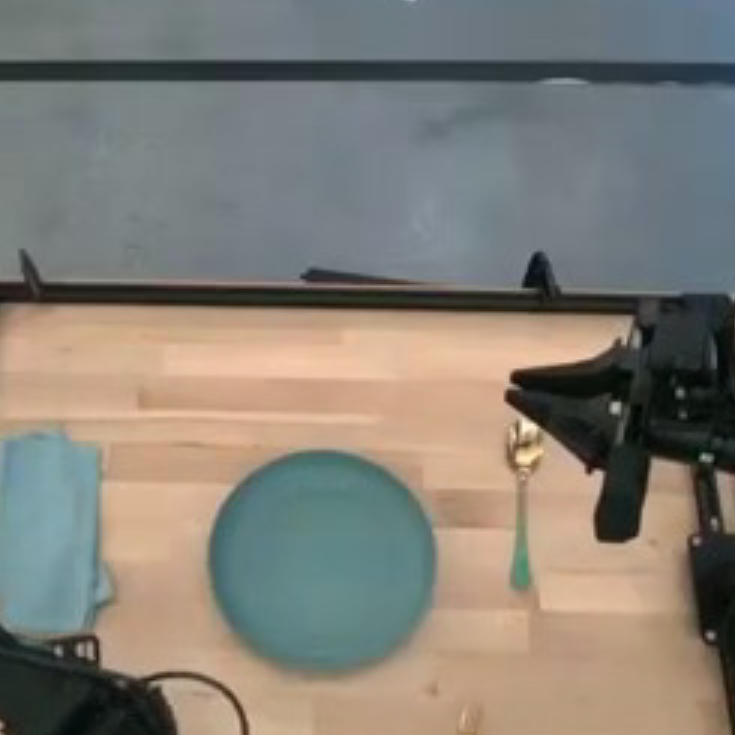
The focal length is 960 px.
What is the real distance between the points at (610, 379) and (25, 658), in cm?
46.3
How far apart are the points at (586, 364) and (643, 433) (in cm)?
6.6
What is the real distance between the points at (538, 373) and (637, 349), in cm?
7.0
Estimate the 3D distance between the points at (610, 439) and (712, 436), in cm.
6.5
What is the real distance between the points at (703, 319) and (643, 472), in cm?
10.2
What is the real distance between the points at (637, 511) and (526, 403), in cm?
11.2
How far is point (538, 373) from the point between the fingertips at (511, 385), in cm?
2.0
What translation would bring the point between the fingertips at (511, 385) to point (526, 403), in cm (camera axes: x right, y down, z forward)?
0.7, 1.4, -1.4
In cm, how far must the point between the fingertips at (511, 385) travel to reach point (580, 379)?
4.8
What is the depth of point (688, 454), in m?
0.64
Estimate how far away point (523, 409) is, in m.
0.67
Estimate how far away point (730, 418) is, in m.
0.62
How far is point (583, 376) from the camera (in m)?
0.67
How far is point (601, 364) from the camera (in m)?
0.66
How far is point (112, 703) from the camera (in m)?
0.76
